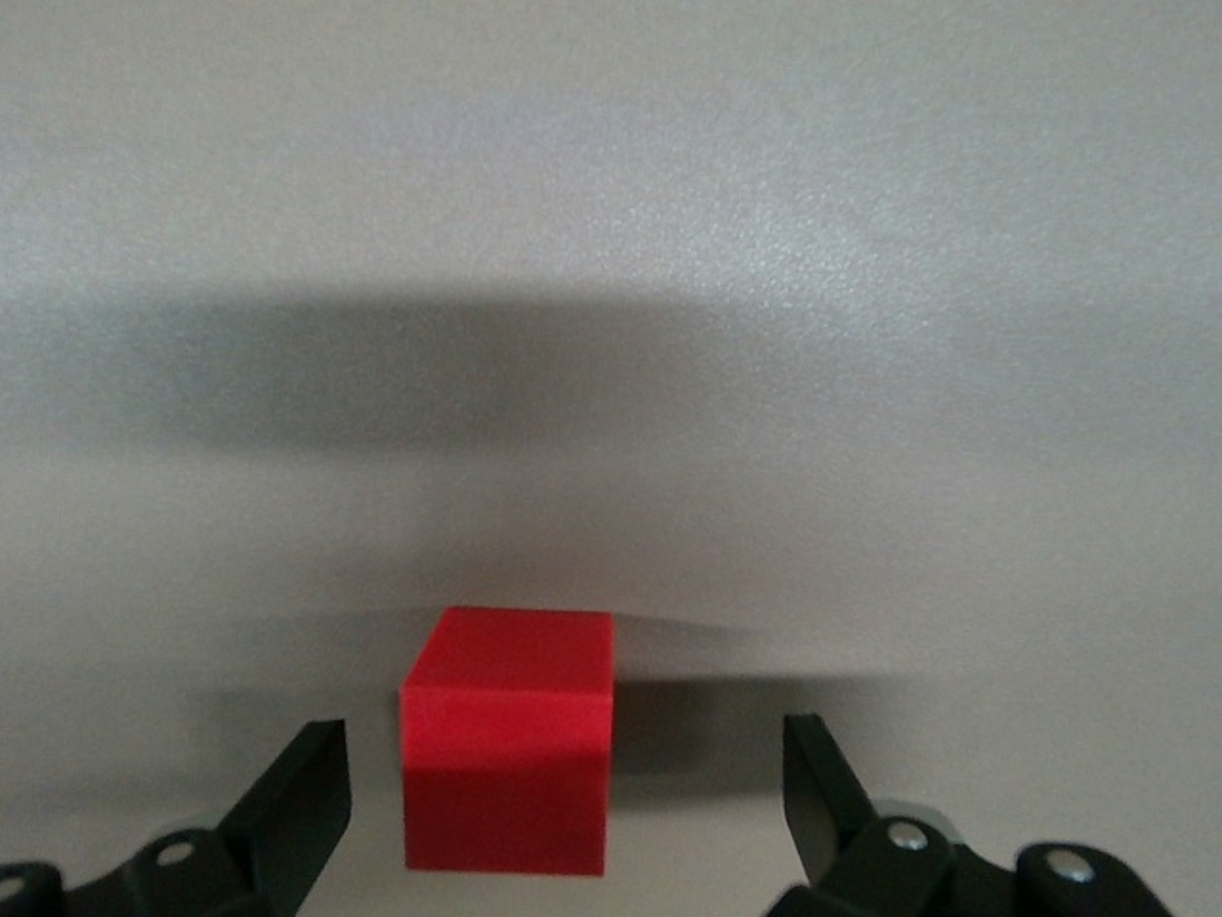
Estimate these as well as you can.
[request] Judging by the image, how wide do you think the red cube seen at (510, 738) is?
[reply] ~3.5 centimeters
[request] The red cube seen at (510, 738) is how far from the camera?
[reply] ~12.0 centimeters
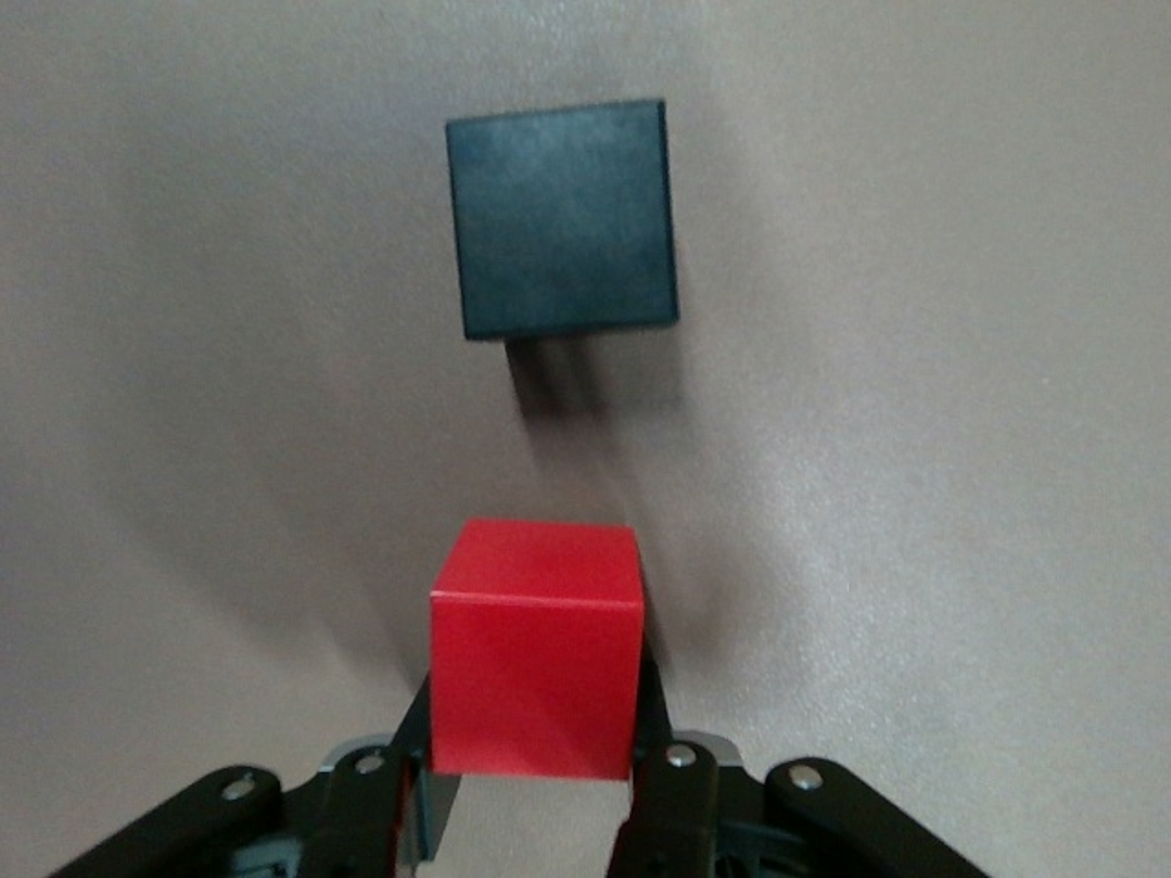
[request] Judging by the image, how wide do you think the black cube seen at (562, 218) is?
[reply] ~3.1 centimeters
[request] The black cube seen at (562, 218) is how far from the camera?
[reply] ~10.1 centimeters
